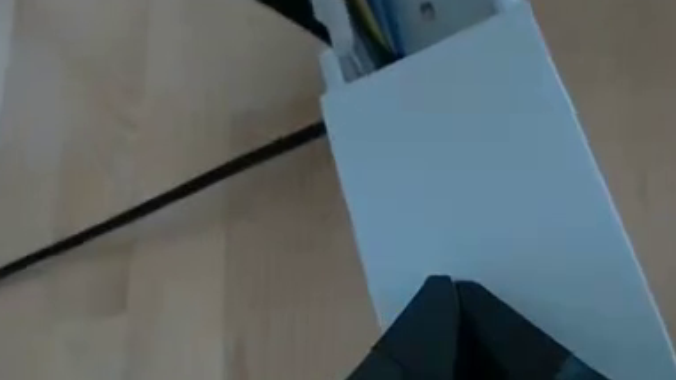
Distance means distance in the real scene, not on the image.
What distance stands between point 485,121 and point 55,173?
20.2cm

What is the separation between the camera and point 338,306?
174 millimetres

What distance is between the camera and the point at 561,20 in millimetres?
161

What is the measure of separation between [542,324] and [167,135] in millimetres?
168

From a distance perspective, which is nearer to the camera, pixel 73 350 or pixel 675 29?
pixel 675 29

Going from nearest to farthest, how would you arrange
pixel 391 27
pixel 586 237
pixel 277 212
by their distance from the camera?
pixel 586 237 < pixel 391 27 < pixel 277 212

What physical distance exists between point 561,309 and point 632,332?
12 mm

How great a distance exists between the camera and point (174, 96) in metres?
0.227

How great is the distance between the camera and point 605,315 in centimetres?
9.0

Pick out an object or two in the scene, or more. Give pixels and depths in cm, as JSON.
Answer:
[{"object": "plain white cover", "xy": [485, 189], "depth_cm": 10.5}]

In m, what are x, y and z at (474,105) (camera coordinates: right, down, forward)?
(0.027, -0.016, 0.110)

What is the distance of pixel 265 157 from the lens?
20.0 cm

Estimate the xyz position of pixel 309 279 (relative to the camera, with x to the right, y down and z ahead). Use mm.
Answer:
(-8, 28, 181)

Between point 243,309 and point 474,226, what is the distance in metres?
0.108

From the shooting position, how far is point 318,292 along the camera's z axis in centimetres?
17.8

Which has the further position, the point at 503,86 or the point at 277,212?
the point at 277,212

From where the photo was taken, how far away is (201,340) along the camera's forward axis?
0.197 meters

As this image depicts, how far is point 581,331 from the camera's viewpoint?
91 millimetres
